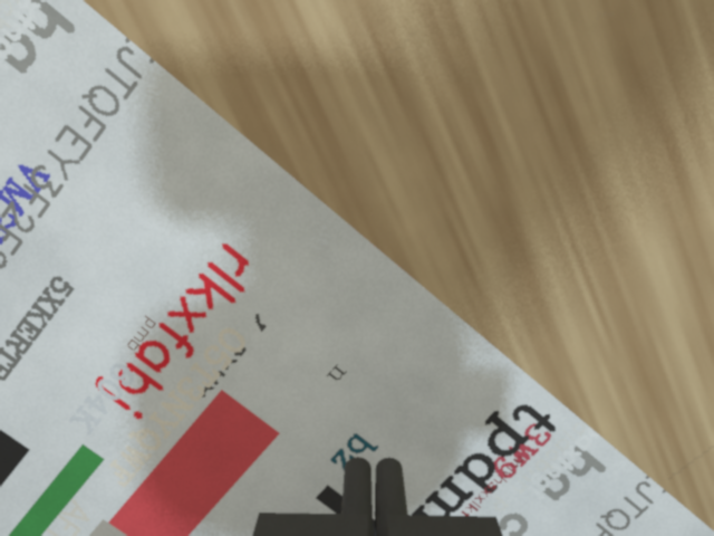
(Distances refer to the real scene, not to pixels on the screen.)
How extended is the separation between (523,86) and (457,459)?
109mm

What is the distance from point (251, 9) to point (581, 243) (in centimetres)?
10.8

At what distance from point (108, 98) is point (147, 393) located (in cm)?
8.3

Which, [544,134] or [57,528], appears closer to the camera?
[544,134]

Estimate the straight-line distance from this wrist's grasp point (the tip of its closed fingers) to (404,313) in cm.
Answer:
6.0

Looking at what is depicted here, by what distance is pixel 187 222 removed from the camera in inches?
5.64

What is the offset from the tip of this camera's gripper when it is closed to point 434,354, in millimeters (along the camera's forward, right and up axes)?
(54, 20, 16)

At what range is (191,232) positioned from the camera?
14.4 centimetres

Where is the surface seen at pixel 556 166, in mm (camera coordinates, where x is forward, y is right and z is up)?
(141, 54, 27)

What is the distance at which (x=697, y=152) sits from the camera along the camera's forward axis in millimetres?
140

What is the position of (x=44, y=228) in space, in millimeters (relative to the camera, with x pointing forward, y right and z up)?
(143, -86, 11)

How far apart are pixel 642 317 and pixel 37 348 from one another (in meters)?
0.17

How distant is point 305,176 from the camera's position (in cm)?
14.1

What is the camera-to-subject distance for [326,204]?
0.468ft

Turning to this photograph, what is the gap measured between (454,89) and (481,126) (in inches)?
0.47

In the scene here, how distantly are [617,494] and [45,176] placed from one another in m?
0.19

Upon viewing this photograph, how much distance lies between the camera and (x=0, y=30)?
5.22 inches

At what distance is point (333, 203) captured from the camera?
14.3cm

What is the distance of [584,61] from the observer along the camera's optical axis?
0.14m

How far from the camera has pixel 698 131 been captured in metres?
0.14

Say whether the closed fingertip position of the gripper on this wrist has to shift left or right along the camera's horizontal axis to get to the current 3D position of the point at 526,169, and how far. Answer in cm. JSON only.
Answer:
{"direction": "right", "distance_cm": 4.3}

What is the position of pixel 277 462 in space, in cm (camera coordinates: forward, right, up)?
(15.9, -2.4, -5.9)

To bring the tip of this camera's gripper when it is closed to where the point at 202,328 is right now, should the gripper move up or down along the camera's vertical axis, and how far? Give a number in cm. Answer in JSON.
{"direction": "up", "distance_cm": 2.4}
